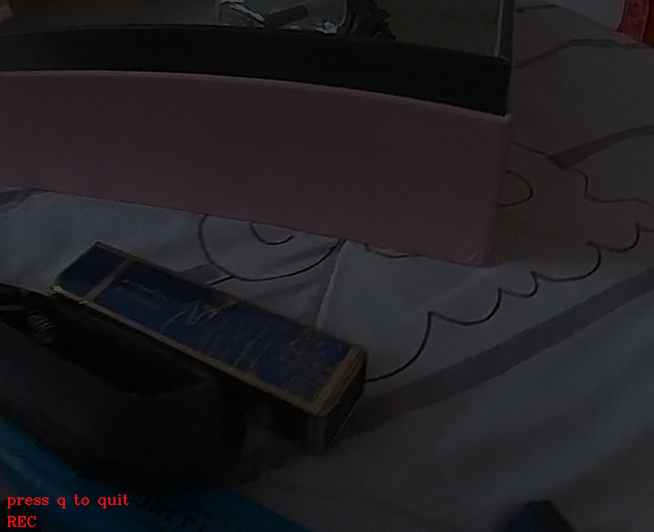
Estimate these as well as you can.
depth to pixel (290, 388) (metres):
0.11
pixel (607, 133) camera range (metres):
0.21
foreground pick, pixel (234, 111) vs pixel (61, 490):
pixel (61, 490)
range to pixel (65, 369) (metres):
0.10
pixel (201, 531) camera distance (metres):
0.09
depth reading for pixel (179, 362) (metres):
0.11
